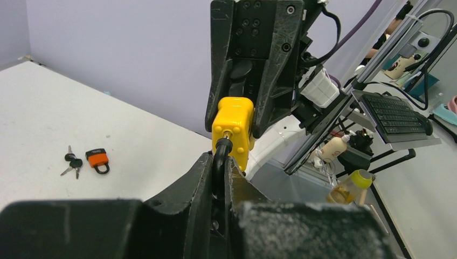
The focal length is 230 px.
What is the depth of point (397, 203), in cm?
226.7
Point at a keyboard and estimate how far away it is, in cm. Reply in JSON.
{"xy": [399, 125], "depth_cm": 64.6}
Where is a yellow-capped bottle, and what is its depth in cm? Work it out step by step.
Position in the image: (350, 188)
Opposite edges: (343, 180), (356, 196)
Size in the image = sqrt((356 - 343)^2 + (196 - 180)^2) = 21 px
Actual size ≈ 6.8 cm
Distance from the camera = focal length * actual size / size in the image = 230 * 6.8 / 21 = 74.5 cm
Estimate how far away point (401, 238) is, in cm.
210.0
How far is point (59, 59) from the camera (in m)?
0.820
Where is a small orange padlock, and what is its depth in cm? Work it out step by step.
Position in the image: (96, 156)
Opposite edges: (94, 149), (102, 173)
Size in the image = sqrt((102 - 94)^2 + (173 - 149)^2) = 25 px
Actual size ≈ 6.5 cm
Distance from the camera = focal length * actual size / size in the image = 230 * 6.5 / 25 = 59.8 cm
